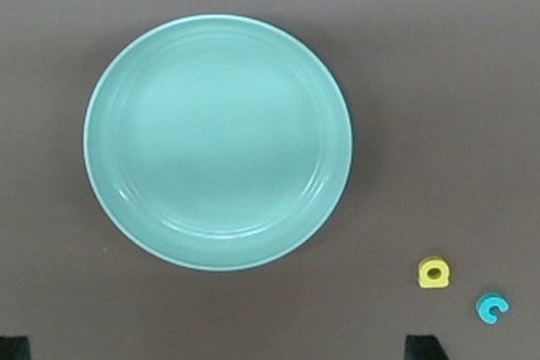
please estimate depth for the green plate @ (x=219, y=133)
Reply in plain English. The green plate @ (x=219, y=133) sits 492 millimeters from the camera.
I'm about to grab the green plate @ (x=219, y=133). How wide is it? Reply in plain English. The real width of the green plate @ (x=219, y=133) is roughly 197 millimeters.
